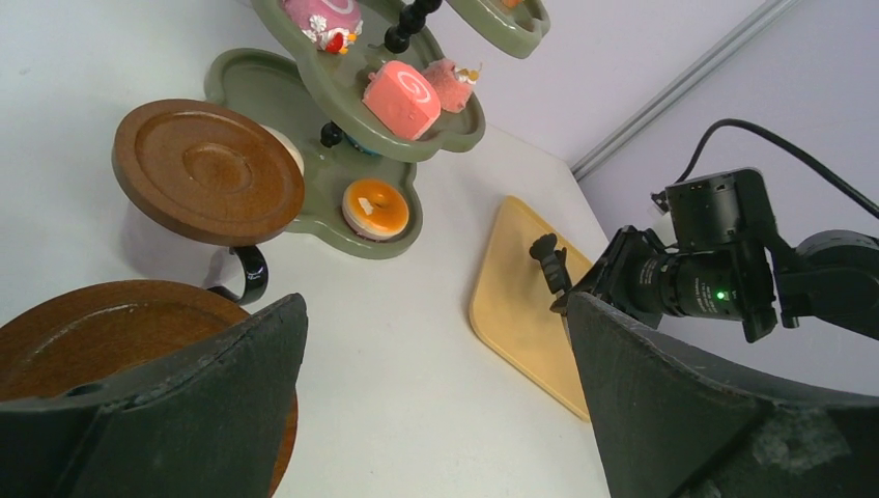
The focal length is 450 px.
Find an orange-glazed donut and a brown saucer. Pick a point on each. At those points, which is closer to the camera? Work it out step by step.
Orange-glazed donut: pixel (373, 202), depth ≈ 45.0 cm
Brown saucer: pixel (208, 175), depth ≈ 27.0 cm
Compare the depths: 27.0 < 45.0
Closer to the camera: brown saucer
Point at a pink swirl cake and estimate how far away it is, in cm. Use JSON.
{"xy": [343, 25], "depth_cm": 34.5}
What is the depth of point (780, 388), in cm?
7.1
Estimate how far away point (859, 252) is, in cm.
30.5
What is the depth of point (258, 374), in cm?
10.9
